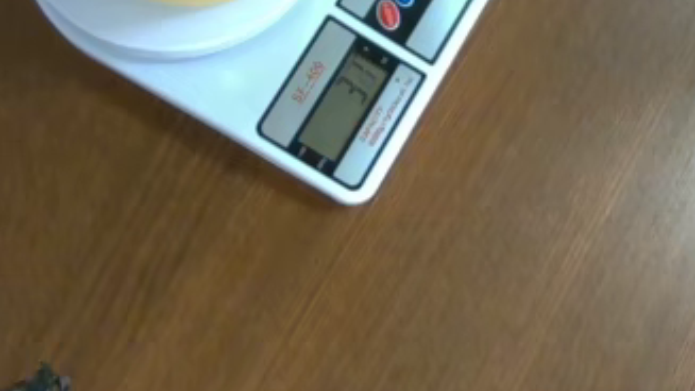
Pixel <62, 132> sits 13.6 inches from the camera.
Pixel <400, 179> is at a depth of 13.4 inches.
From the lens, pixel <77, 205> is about 13.3 inches away.
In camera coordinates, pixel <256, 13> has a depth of 12.5 inches.
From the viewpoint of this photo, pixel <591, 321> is 12.8 inches away.
